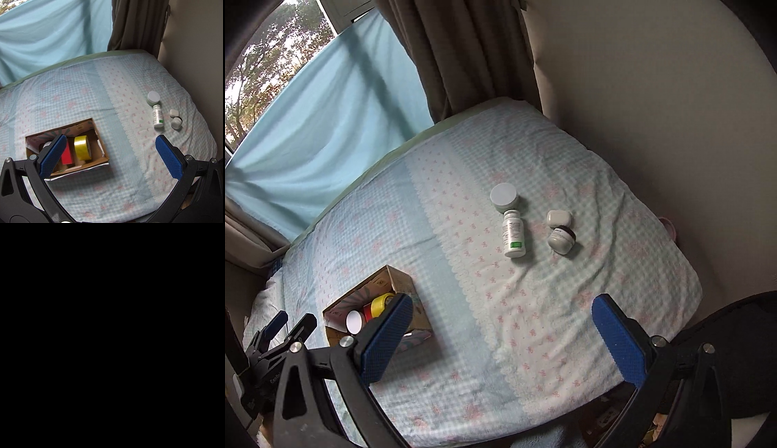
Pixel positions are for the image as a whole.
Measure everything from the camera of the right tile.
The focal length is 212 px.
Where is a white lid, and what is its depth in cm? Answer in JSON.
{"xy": [505, 197], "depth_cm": 52.0}
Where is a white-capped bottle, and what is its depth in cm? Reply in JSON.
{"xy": [355, 321], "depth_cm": 44.8}
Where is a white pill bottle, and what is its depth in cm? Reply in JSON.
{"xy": [512, 235], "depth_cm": 47.3}
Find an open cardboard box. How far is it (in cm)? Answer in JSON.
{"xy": [404, 275], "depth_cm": 50.7}
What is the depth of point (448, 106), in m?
0.768
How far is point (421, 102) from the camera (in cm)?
85.2
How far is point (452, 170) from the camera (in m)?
0.644
